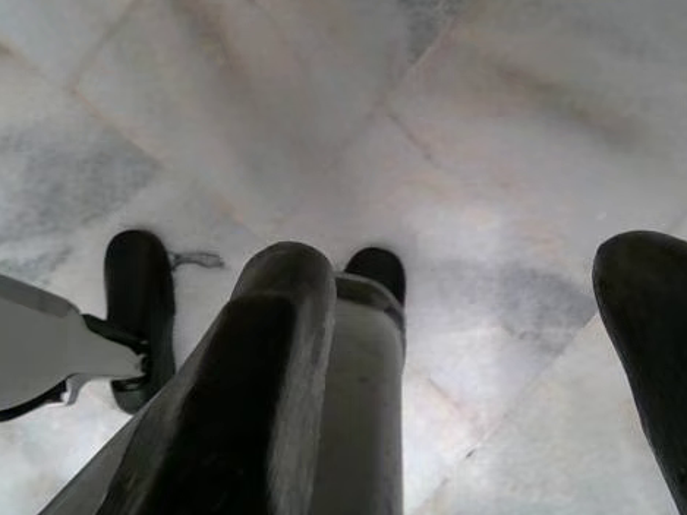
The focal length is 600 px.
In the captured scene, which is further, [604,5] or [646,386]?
[604,5]

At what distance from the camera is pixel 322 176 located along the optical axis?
2.081 feet

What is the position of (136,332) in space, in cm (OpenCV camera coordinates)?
(-20.3, 7.3, 60.1)

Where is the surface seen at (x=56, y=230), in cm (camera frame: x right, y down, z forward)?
(-31.4, -3.1, 66.7)

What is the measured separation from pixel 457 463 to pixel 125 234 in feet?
1.428

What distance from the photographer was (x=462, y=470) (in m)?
0.641

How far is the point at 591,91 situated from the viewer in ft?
1.978

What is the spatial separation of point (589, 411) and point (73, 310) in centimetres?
50.9

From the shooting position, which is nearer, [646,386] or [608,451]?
[646,386]

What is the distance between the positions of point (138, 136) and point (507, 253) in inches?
16.49

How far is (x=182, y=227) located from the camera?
65.3cm

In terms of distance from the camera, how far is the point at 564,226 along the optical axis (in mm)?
614

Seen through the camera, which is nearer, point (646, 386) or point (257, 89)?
point (646, 386)

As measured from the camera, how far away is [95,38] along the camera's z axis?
0.651 meters

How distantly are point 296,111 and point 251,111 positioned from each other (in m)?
0.049

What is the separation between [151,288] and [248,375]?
23.44 inches

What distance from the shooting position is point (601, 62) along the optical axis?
1.969ft

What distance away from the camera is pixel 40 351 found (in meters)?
0.413

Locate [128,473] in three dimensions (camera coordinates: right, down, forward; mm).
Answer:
(-20, 20, 58)

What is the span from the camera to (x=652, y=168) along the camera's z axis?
0.603m

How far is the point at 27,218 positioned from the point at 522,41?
1.875ft
